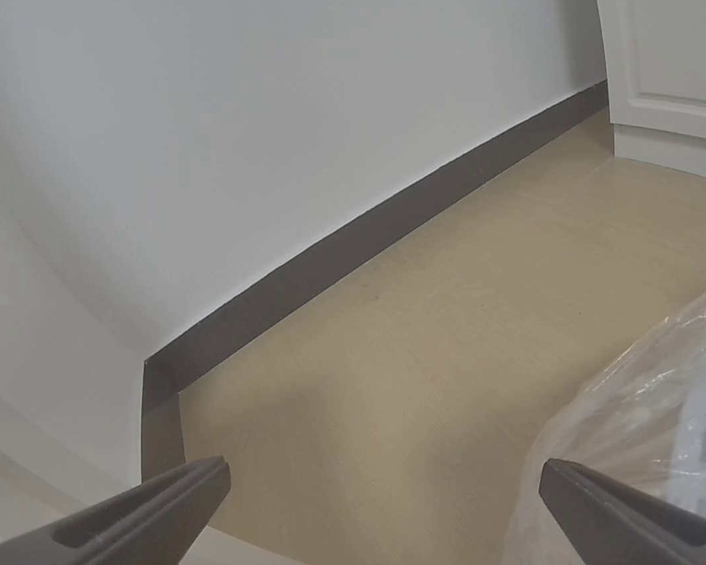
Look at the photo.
Please give distance of point x=270, y=221 from point x=410, y=306. I need it in inches. Tell me briefly.
Answer:
Around 10.8 inches.
Point x=193, y=241 closer than 35 inches to the lens?
Answer:
yes
If you stretched a string from point x=298, y=245 straight to point x=545, y=353, how long would it be in inches? Tell me briefly.
Answer:
Approximately 17.2 inches.
Estimate how far from the lens point x=245, y=378 is. I need it in inches. Tell me briefly.
Answer:
I'd say 22.2 inches.
Find the depth of point x=298, y=245. I need it in inches. Tell me briefly.
Answer:
Looks like 24.3 inches.
I'd like the distance from the camera to point x=545, y=353. I need it in inches. Tell me briefly.
Answer:
Approximately 14.9 inches.
